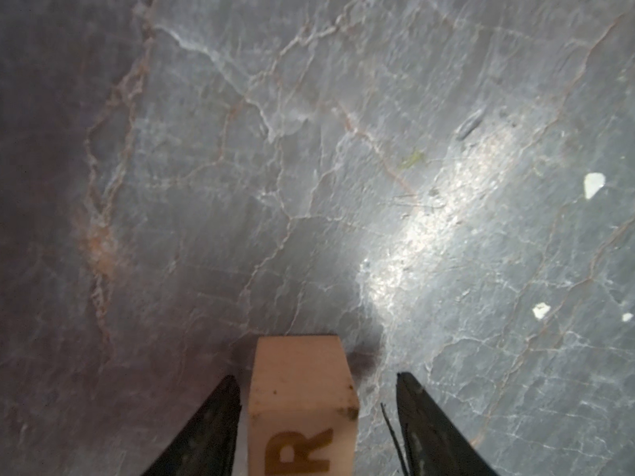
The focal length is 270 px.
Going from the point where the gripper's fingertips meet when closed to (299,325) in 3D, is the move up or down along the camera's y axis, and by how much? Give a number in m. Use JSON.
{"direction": "up", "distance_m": 0.020}

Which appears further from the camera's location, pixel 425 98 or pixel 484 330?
pixel 484 330

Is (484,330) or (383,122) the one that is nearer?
(383,122)

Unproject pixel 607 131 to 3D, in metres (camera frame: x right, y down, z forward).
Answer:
(0.102, -0.035, 0.094)

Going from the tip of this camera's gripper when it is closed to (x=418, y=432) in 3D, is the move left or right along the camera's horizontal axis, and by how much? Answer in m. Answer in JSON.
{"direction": "right", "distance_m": 0.025}

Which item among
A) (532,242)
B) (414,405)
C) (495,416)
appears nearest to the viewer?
(414,405)

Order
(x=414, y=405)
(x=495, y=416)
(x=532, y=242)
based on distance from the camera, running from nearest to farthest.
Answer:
(x=414, y=405), (x=532, y=242), (x=495, y=416)

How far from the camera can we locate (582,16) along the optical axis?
3.26 inches

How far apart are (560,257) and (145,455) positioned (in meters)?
0.18

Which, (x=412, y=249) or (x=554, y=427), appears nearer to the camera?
(x=412, y=249)

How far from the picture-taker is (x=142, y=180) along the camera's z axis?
8.0 centimetres

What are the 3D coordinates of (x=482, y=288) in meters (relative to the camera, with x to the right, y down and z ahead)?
(0.064, 0.018, 0.104)

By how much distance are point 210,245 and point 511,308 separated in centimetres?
11.8

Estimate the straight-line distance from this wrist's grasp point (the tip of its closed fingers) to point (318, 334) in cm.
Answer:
1.7

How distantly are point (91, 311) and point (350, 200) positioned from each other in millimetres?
92

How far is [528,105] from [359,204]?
6.4 cm

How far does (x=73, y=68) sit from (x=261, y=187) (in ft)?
0.18

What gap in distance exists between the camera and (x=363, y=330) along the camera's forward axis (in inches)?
4.04

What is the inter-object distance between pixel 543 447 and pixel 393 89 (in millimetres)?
174

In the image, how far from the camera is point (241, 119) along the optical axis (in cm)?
7.9

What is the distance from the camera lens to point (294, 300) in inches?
3.77

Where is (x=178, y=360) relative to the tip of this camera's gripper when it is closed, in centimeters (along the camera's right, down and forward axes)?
(-5.0, -0.8, 0.1)

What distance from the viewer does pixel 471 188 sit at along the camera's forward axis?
0.09 m

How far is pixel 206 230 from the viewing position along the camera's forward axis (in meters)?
0.09

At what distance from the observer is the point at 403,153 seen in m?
0.09

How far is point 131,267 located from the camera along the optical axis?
0.09 metres

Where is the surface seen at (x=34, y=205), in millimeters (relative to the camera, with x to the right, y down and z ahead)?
(-83, -9, 78)
